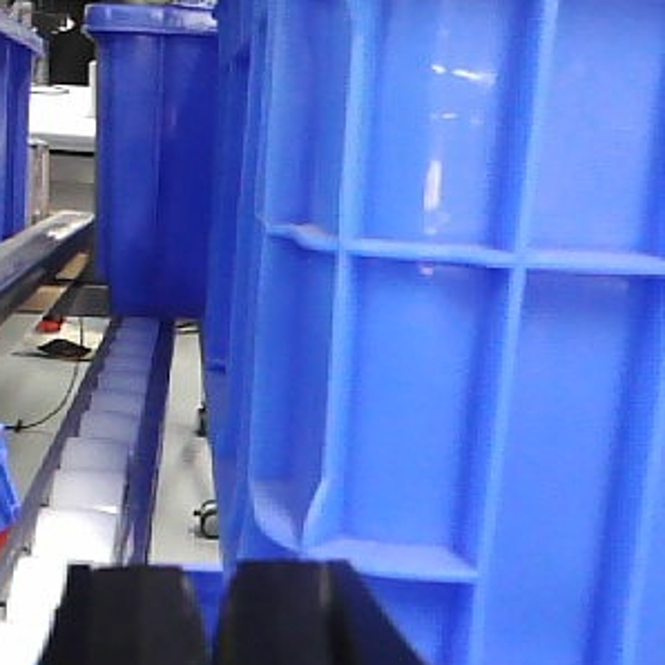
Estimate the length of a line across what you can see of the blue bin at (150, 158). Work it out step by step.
Real span ≈ 16.7 cm
Edges: (150, 7), (150, 315)
Span in the image = 315 − 7 = 308 px
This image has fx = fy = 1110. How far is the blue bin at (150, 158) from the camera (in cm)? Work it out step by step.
Depth = focal length × real span / span in the image = 1110 × 16.7 / 308 = 60.2 cm
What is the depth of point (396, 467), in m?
0.20
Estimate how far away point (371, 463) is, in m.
0.20
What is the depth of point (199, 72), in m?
0.58
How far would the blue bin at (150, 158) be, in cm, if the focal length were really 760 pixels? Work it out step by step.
Depth = focal length × real span / span in the image = 760 × 16.7 / 308 = 41.2 cm
